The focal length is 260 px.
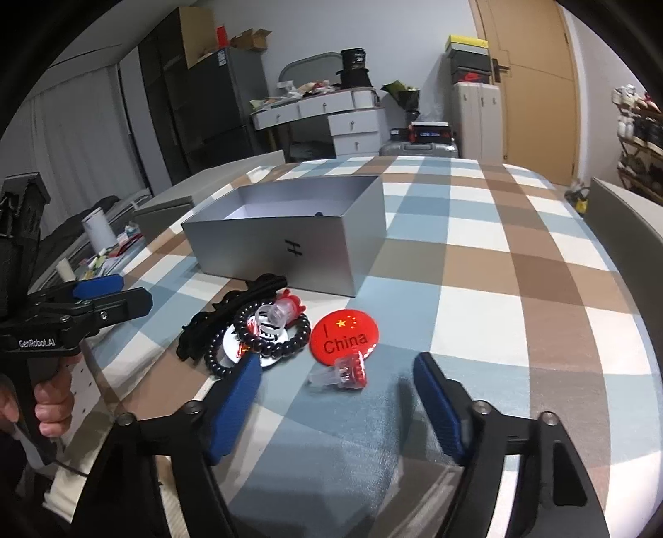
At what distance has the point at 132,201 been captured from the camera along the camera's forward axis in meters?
1.251

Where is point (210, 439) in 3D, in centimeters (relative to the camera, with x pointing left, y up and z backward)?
(3.8, -4.5, -5.8)

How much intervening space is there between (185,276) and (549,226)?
0.438 metres

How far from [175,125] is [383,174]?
2607mm

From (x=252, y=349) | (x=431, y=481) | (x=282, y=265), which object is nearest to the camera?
(x=431, y=481)

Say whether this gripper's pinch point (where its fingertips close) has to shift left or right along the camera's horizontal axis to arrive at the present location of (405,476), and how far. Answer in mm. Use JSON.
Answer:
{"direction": "right", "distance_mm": 29}

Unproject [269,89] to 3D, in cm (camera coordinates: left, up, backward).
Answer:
(63.6, 182.4, -176.5)

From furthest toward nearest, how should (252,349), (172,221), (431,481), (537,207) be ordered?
(172,221)
(537,207)
(252,349)
(431,481)

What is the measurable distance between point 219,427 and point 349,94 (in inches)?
71.22

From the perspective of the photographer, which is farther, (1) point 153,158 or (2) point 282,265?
(1) point 153,158

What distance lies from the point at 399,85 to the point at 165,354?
6.365 feet

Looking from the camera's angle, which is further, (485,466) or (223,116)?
(223,116)

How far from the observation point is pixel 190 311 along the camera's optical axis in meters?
0.208

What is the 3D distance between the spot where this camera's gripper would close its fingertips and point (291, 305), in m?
0.051

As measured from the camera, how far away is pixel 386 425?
0.110m

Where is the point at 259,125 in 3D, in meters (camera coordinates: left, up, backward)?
(0.622, 1.270, -1.640)

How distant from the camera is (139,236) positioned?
811mm

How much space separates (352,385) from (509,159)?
2.317 m

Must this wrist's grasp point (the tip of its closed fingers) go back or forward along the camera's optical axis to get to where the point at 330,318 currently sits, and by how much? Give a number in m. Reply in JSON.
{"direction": "forward", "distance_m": 0.035}

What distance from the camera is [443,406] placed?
0.250 ft

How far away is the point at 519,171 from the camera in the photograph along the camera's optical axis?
398 millimetres

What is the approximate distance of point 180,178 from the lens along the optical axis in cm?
223.9

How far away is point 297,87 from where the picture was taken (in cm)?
165.4

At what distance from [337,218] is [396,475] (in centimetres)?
14.2

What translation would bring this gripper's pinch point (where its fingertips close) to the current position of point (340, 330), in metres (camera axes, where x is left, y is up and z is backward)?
(0.000, 0.010, -0.026)

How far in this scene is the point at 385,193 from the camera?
0.349 metres

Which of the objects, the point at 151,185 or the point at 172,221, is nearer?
the point at 172,221
